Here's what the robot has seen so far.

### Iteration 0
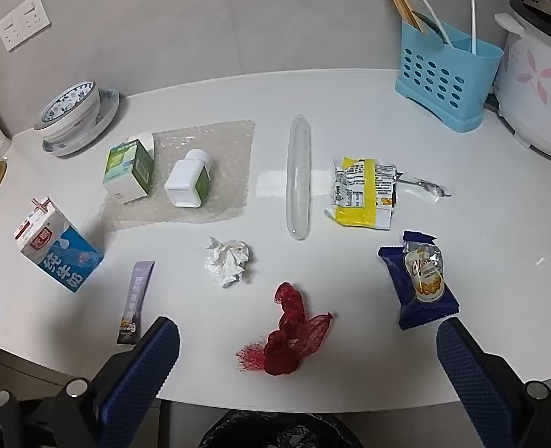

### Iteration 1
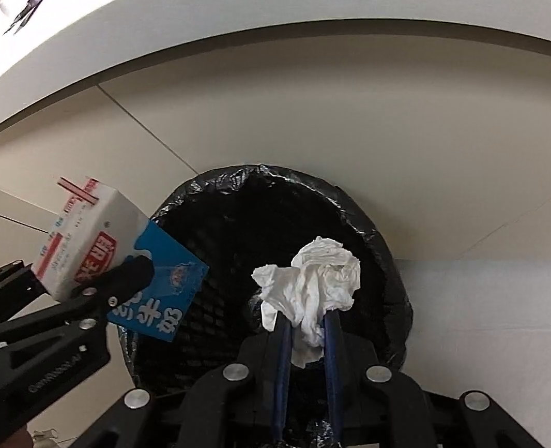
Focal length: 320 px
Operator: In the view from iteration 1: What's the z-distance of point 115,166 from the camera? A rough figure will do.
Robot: 0.32 m
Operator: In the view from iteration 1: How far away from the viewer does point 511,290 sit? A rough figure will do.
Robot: 0.72 m
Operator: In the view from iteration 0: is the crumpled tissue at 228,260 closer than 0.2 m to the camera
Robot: No
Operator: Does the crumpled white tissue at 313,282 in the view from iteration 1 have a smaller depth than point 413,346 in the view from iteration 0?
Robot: Yes
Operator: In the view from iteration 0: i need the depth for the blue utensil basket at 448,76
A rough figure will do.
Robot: 0.37 m
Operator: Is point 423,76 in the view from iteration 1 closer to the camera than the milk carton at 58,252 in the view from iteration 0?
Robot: Yes
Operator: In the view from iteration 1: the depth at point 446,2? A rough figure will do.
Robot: 0.08 m
